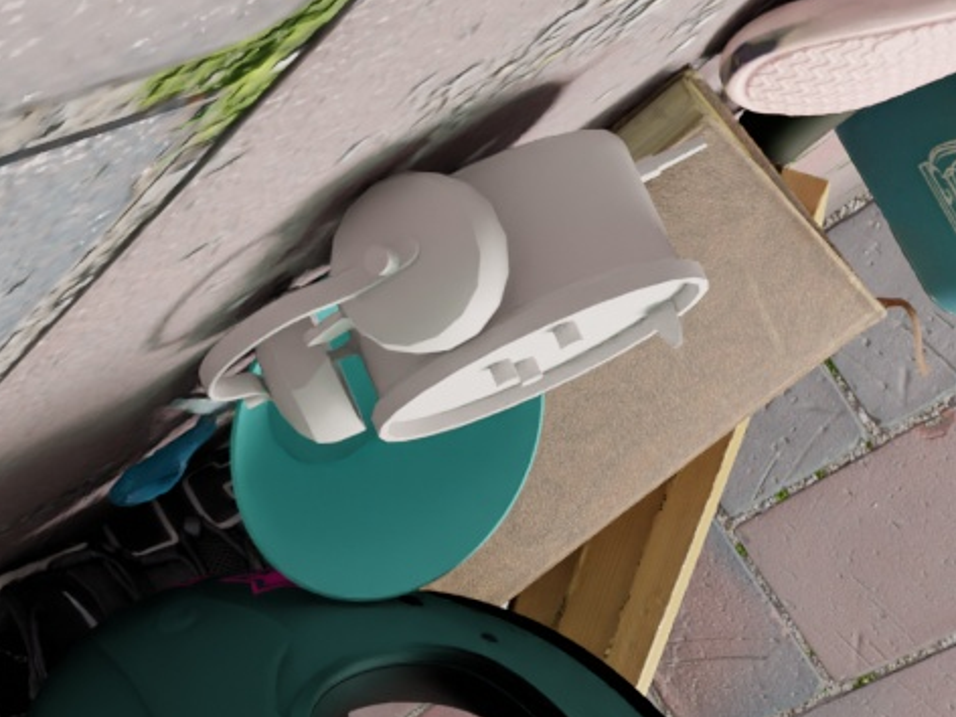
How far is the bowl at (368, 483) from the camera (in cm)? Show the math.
Endpoints: (228, 449), (538, 449)
Real size ≈ 10.6 cm
Size in pixels = 538 - 228 = 310 px
Focal length ≈ 1860 px
Depth = focal length · real size / size in pixels = 1860 · 10.6 / 310 = 63.6 cm
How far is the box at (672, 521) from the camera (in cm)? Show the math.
Endpoints: (826, 182), (551, 626)
Real size ≈ 23.6 cm
Size in pixels = √((826 - 551)² + (626 - 182)²) = 522 px
Depth = focal length · real size / size in pixels = 1860 · 23.6 / 522 = 84.1 cm
